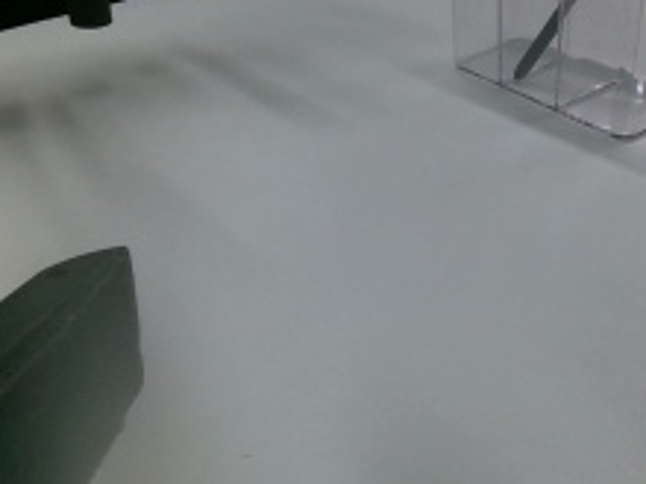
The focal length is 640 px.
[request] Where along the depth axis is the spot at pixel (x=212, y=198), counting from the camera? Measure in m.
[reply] 0.294m
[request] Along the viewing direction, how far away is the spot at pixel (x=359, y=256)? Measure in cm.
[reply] 24.4cm
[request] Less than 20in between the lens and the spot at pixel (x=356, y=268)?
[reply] Yes
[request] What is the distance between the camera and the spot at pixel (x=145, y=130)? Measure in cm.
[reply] 36.3cm
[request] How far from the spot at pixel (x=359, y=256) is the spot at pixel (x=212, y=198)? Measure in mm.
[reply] 85mm
